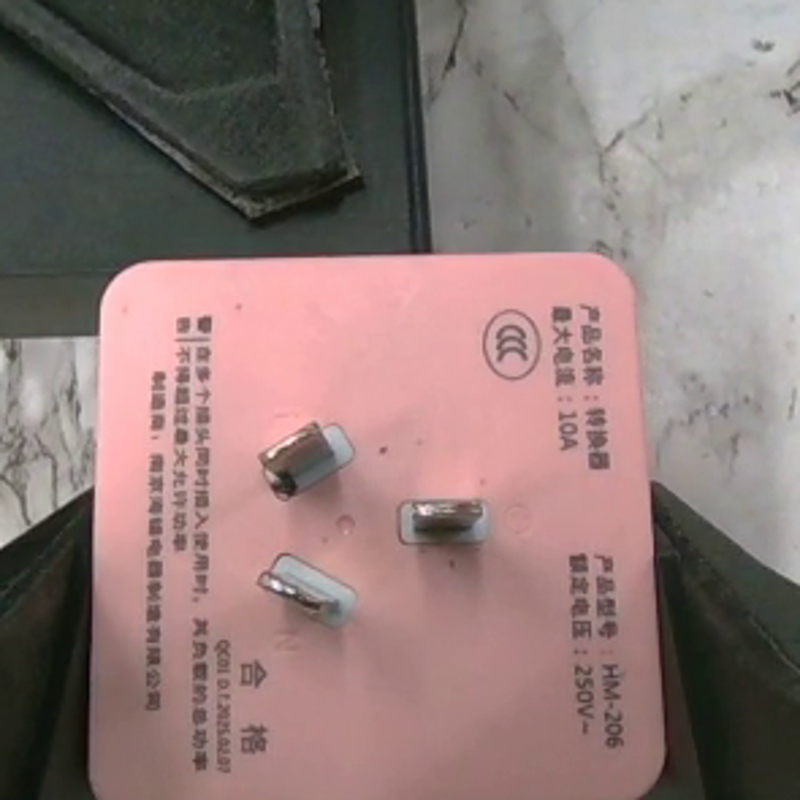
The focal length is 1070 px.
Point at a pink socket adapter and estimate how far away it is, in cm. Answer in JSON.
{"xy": [378, 597], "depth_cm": 11.1}
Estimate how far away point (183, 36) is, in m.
0.124
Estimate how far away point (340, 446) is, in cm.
11.3
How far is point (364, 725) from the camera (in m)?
0.109
